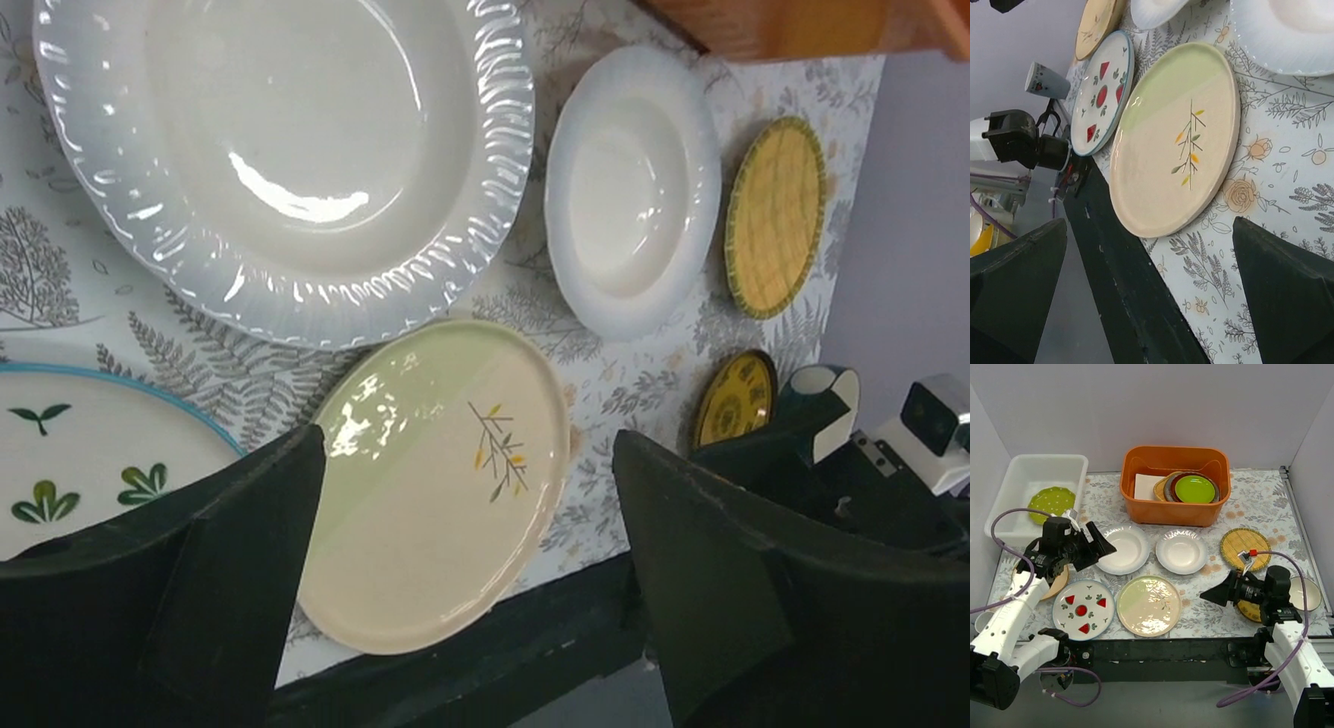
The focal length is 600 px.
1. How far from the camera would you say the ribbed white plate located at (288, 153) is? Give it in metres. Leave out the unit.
0.261
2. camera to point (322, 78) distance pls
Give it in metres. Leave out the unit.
0.263
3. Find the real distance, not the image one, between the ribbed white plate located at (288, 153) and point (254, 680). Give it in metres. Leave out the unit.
0.221
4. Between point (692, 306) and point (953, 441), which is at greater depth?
point (692, 306)
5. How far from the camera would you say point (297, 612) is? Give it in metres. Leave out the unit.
0.329
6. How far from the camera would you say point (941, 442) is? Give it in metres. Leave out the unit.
0.389
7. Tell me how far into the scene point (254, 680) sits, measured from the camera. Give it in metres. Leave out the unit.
0.104
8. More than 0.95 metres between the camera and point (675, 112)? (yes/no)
no
